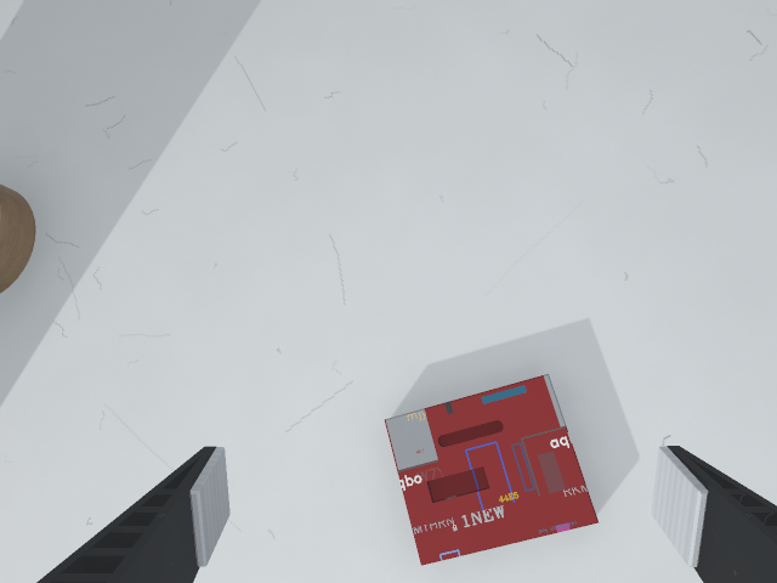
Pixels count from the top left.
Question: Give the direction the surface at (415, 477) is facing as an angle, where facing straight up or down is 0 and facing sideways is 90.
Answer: 0 degrees

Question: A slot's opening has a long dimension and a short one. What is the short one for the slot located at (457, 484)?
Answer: 0.008m

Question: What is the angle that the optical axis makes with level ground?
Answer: 73 degrees

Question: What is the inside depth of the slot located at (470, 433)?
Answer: 0.005m

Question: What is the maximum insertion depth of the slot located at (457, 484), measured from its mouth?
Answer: 0.005m

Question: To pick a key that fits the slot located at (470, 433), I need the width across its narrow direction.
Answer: 0.004m

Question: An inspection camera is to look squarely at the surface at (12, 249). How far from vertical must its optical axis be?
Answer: 90 degrees

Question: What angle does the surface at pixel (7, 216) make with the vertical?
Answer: 0 degrees

